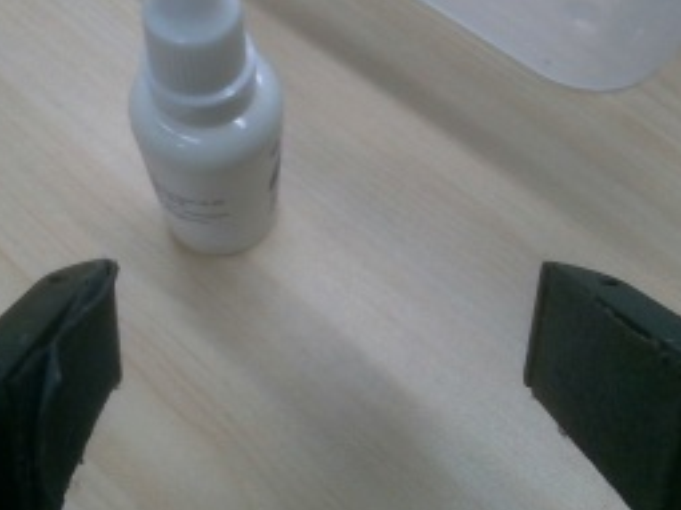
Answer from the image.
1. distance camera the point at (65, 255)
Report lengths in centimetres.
14.6 centimetres
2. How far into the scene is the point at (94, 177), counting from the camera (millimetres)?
154 millimetres
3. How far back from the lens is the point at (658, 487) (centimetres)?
7.5 centimetres
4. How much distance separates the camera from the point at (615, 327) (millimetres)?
82 millimetres
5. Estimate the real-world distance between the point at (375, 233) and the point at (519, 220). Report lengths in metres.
0.040 metres
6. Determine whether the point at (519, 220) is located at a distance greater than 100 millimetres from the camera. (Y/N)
Y
